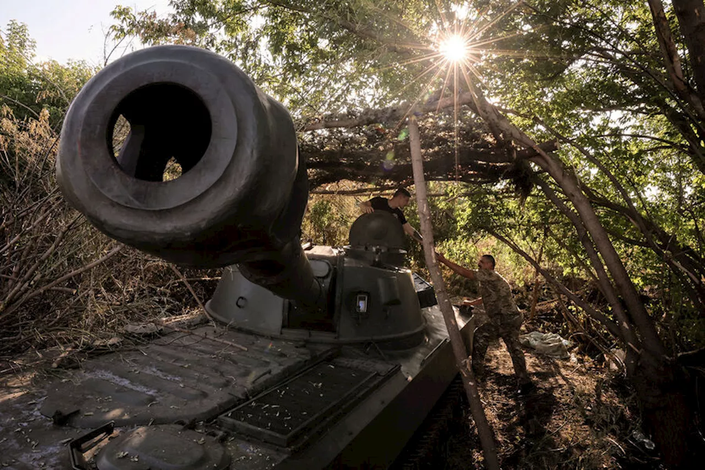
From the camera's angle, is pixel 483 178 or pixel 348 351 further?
pixel 483 178

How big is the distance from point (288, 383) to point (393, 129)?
3.52 metres

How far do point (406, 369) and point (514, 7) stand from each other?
422 cm

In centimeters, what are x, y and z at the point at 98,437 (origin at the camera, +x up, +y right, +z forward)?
(-102, -129, 249)

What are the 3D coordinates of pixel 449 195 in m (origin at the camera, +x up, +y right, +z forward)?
(0.67, 1.64, 8.37)

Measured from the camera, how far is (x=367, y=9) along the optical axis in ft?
19.7

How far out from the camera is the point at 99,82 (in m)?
1.49

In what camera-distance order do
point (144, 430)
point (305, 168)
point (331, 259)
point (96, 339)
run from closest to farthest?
point (305, 168)
point (144, 430)
point (96, 339)
point (331, 259)

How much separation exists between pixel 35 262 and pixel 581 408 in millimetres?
6060

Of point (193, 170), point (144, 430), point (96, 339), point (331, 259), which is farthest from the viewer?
point (331, 259)

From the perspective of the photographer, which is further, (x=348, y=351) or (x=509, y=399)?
(x=509, y=399)

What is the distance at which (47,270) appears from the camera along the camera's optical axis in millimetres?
3672

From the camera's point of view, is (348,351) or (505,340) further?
(505,340)

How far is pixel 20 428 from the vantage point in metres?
2.53

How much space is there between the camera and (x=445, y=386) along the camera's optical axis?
5180 millimetres

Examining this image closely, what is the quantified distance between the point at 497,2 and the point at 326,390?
4884mm

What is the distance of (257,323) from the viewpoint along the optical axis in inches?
171

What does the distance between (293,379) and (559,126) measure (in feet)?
14.4

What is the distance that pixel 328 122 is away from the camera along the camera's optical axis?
18.7 ft

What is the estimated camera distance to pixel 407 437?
3928mm

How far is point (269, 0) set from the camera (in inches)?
310

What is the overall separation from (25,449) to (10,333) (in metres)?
1.67

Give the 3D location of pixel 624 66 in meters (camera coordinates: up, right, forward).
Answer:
(1.79, 2.88, 5.23)
